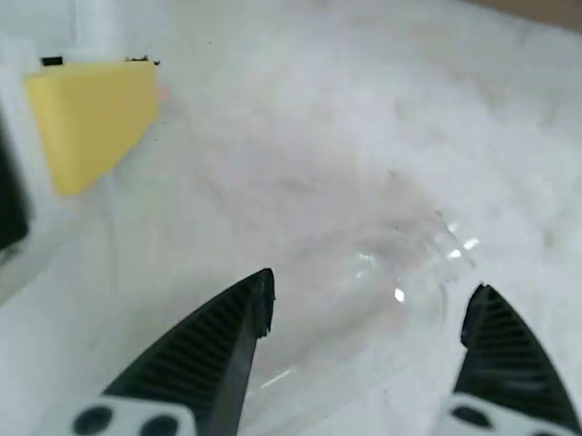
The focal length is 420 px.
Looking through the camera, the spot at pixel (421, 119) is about 14.3cm away.
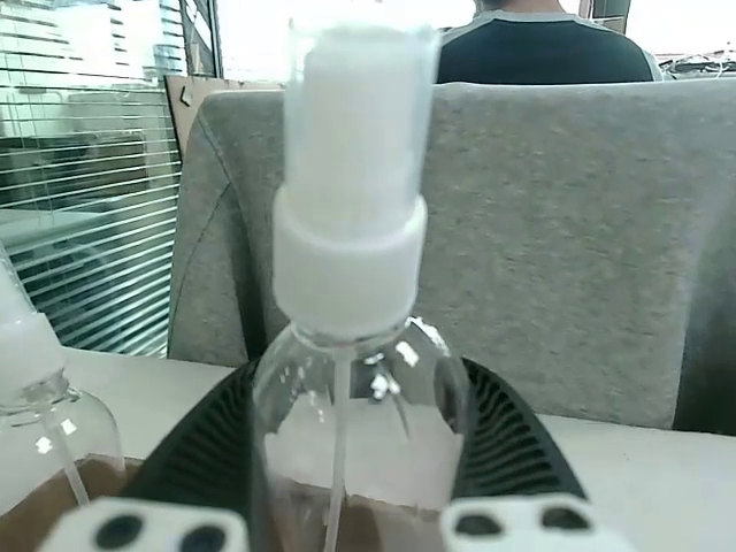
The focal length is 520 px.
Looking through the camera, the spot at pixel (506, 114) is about 30.1cm away.
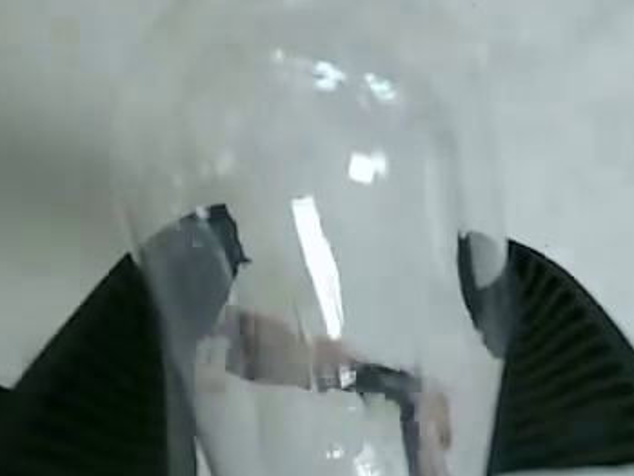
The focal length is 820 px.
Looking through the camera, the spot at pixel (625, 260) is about 20.9cm away.
